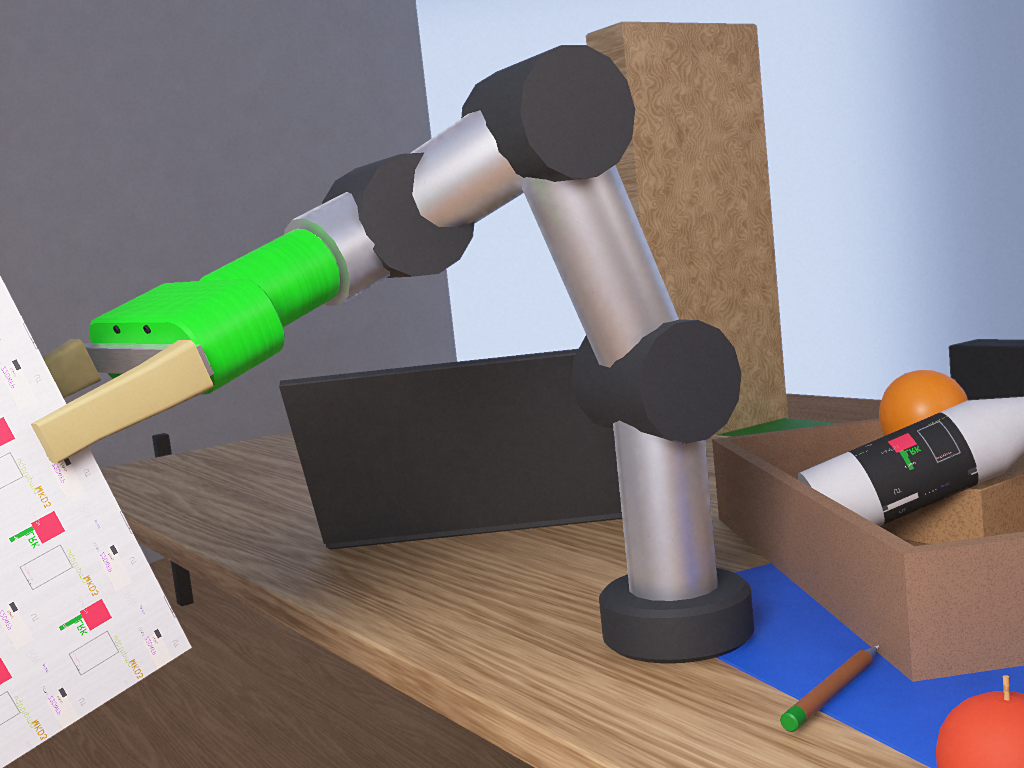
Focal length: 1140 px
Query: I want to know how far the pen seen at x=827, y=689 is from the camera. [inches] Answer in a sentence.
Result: The camera sees the pen seen at x=827, y=689 at a depth of 24.8 in.
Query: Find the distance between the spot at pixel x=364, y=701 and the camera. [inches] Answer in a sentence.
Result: The distance between the camera and the spot at pixel x=364, y=701 comes out to 111.5 in.
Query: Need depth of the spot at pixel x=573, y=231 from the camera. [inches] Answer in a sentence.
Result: Looking through the camera, the spot at pixel x=573, y=231 is about 26.9 in away.
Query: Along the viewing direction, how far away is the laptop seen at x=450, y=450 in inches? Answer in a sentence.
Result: The distance between the camera and the laptop seen at x=450, y=450 comes out to 40.5 in.
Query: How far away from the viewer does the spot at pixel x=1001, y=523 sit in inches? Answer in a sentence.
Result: The spot at pixel x=1001, y=523 is at a depth of 34.0 in.
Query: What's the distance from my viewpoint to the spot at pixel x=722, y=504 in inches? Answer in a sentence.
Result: The depth of the spot at pixel x=722, y=504 is 40.4 in.
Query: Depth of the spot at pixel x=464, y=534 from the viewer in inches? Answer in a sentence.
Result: The distance between the lens and the spot at pixel x=464, y=534 is 43.1 in.
